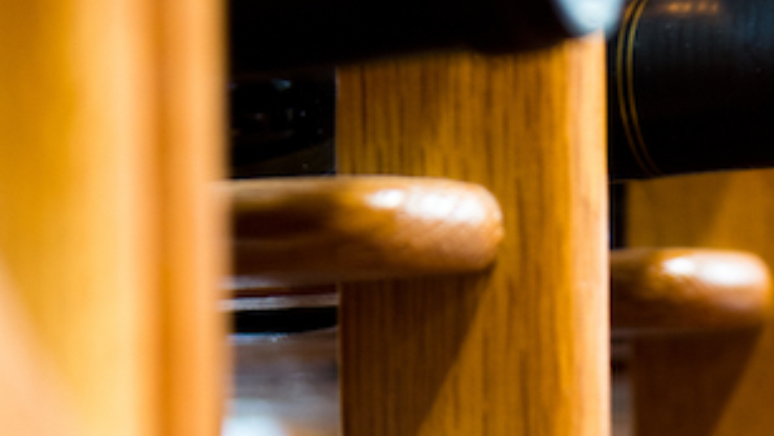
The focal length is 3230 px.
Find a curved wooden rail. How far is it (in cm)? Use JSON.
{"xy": [356, 230], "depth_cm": 47.1}
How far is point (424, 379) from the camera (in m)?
0.516
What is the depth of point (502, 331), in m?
0.508
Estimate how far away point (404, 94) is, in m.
0.521
